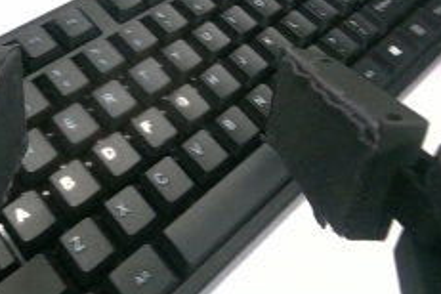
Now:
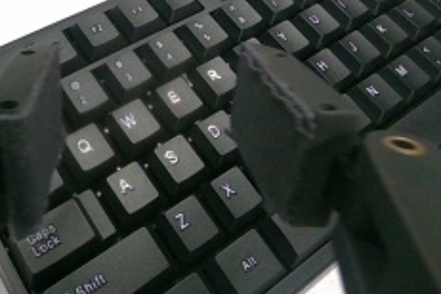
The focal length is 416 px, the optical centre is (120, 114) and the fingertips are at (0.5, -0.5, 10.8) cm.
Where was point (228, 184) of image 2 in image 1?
[123, 203]
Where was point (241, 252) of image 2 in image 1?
[135, 268]
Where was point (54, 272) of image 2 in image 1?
out of view
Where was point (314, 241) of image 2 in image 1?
[204, 250]
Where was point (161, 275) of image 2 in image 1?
out of view
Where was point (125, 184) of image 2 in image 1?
[21, 213]
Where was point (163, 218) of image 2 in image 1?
[58, 243]
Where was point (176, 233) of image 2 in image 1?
[71, 257]
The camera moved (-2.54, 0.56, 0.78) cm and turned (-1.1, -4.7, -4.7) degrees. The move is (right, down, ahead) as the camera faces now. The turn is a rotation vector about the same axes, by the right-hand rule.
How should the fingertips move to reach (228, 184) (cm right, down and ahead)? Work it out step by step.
Match in image 1: (123, 203)
Lens distortion: small
Without the rotation = (123, 203) rotated by (1.1, 4.7, 4.7) degrees = (150, 196)
Disparity in x = 150 − 228 = -78 px
Pixels from centre = 150 − 120 = 30 px
Depth = (focal length × move right − pixels from centre × move ahead) ÷ disparity = (416 × (-2.54) − 30 × 0.78) ÷ (-78) = (-1056.64 − 23.4) ÷ (-78) = -1080.04 ÷ (-78) = 13.8 cm
Right of the camera = (x − centre x) × depth ÷ focal length = (228 − 120) × 13.8 ÷ 416 = 3.6 cm
Down from the camera = (y − centre y) × depth ÷ focal length = (184 − 114) × 13.8 ÷ 416 = 2.3 cm
From the fingertips = (right, down, depth) − fingertips = (3.6, 2.3, 13.8) − (0.5, -0.5, 10.8) = (3.1, 2.8, 3.0) cm
Between the fingers? no
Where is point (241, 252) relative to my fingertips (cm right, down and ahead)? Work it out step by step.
Match in image 1: (135, 268)
Lens distortion: small
Without the rotation = (135, 268) rotated by (1.1, 4.7, 4.7) degrees = (157, 262)
Disparity in x = 157 − 241 = -84 px
Pixels from centre = 157 − 120 = 37 px
Depth = (focal length × move right − pixels from centre × move ahead) ÷ disparity = (416 × (-2.54) − 37 × 0.78) ÷ (-84) = (-1056.64 − 28.86) ÷ (-84) = -1085.5 ÷ (-84) = 12.9 cm
Right of the camera = (x − centre x) × depth ÷ focal length = (241 − 120) × 12.9 ÷ 416 = 3.8 cm
Down from the camera = (y − centre y) × depth ÷ focal length = (252 − 114) × 12.9 ÷ 416 = 4.3 cm
From the fingertips = (right, down, depth) − fingertips = (3.8, 4.3, 12.9) − (0.5, -0.5, 10.8) = (3.3, 4.8, 2.1) cm
Between the fingers? no
